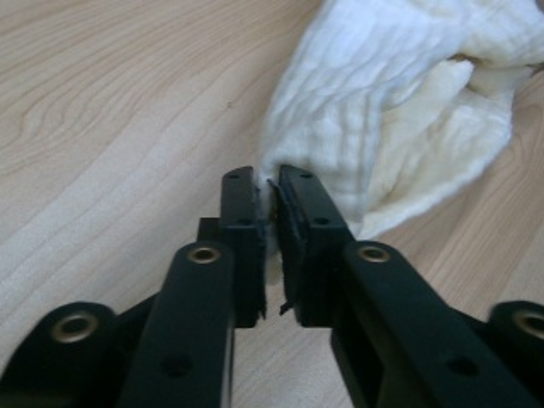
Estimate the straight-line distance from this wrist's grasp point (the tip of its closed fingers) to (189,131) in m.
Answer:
0.08

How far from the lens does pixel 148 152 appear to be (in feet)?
0.53

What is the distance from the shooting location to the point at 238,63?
0.652 feet

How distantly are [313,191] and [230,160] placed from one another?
79mm

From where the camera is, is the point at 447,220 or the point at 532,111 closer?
the point at 447,220

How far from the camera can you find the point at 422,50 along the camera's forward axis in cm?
18.1

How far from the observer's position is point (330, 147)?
0.475ft

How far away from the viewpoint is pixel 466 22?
0.630 ft

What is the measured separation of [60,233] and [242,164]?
0.269 ft

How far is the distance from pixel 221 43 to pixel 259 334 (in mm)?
153

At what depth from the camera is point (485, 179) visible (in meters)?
0.21

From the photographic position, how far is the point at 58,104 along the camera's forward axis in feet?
0.52

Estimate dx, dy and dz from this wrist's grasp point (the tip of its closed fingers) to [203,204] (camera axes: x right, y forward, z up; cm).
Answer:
(-3.0, 4.4, 0.2)

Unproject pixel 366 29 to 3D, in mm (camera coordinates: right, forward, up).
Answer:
(44, 178, 82)

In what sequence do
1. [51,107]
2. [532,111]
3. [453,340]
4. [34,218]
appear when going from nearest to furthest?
1. [453,340]
2. [34,218]
3. [51,107]
4. [532,111]

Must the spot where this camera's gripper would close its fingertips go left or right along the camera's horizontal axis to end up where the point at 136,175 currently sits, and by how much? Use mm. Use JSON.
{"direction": "left", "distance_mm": 58}

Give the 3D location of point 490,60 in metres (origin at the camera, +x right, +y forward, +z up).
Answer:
(0.112, 0.199, 0.074)

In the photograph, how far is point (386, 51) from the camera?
0.17m

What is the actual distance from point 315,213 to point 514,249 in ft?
0.51

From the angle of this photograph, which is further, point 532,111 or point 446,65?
point 532,111

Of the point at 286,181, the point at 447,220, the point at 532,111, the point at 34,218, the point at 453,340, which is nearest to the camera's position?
the point at 453,340

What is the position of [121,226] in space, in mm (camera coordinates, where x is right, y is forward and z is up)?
(-60, 142, -9)

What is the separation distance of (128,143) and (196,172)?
0.108 feet

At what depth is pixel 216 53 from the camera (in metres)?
0.20

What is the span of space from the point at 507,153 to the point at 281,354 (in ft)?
0.58

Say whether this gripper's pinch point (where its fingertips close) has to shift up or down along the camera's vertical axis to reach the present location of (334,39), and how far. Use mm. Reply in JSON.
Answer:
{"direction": "up", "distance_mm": 79}
